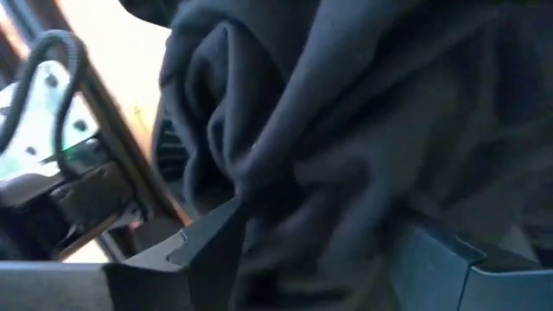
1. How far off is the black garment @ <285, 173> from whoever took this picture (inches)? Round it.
4 inches
